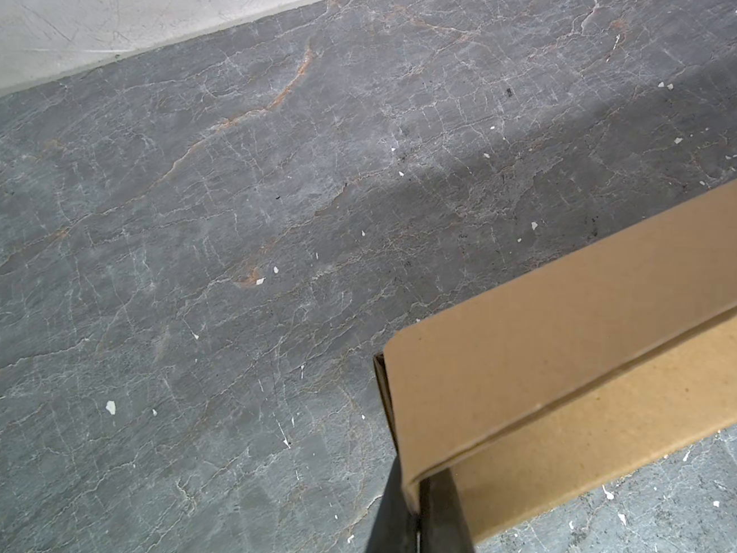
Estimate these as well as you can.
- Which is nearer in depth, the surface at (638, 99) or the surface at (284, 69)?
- the surface at (638, 99)
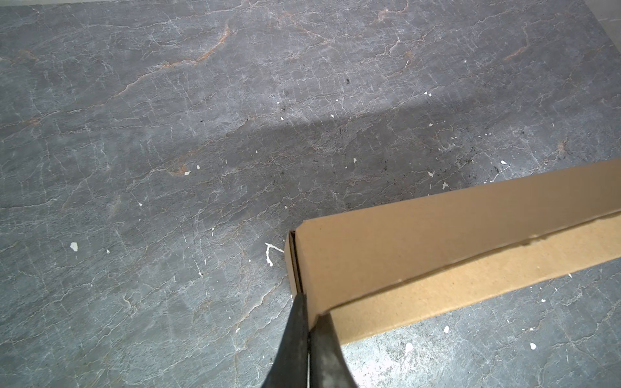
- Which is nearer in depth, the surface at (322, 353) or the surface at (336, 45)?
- the surface at (322, 353)
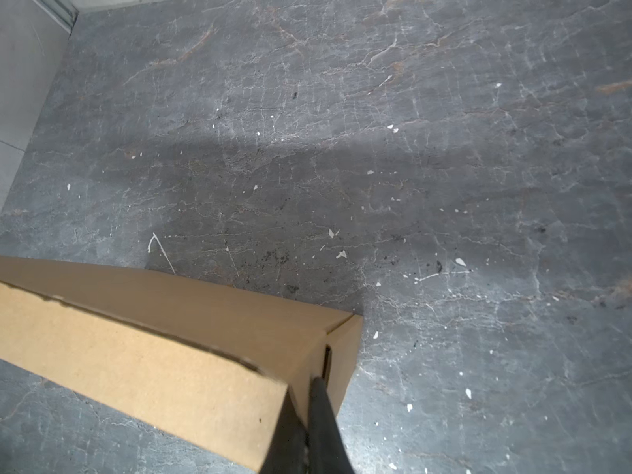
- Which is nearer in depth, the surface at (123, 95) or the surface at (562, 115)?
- the surface at (562, 115)
